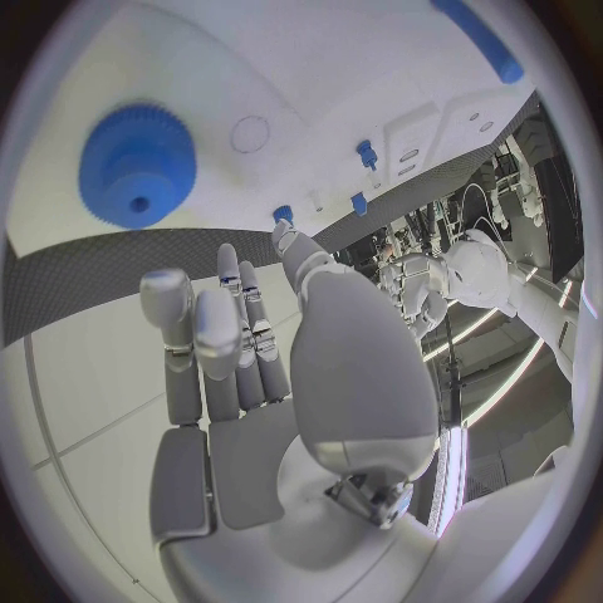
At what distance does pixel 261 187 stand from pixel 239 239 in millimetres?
91

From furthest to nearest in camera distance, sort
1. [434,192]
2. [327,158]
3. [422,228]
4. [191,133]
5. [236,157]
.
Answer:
1. [422,228]
2. [434,192]
3. [327,158]
4. [236,157]
5. [191,133]

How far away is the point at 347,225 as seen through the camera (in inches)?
13.71

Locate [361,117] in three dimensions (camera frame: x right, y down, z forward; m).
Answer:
(0.046, -0.102, 0.086)

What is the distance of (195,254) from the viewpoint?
7.09 inches

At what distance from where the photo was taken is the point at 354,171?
155 millimetres

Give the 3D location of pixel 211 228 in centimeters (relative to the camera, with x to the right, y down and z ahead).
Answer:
(-7.9, -5.6, 14.5)

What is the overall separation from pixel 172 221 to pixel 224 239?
8.3cm

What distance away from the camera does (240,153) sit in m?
0.085

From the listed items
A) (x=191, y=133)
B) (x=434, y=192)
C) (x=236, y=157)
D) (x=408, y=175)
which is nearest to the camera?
(x=191, y=133)

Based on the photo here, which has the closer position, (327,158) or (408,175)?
(327,158)

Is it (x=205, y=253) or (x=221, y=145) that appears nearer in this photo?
(x=221, y=145)

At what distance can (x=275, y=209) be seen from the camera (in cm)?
17.0

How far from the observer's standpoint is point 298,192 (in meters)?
0.157

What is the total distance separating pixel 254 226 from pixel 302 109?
0.125 meters

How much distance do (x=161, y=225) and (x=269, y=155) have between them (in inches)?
3.61

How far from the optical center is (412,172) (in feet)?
0.604

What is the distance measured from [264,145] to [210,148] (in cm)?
3.3

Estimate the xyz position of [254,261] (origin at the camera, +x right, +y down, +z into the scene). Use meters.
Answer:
(-0.079, -0.061, 0.320)

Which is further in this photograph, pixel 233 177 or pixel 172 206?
pixel 233 177

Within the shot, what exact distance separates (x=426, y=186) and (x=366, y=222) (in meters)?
0.168

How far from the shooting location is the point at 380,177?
18.1 centimetres

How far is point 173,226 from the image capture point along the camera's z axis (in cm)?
11.4
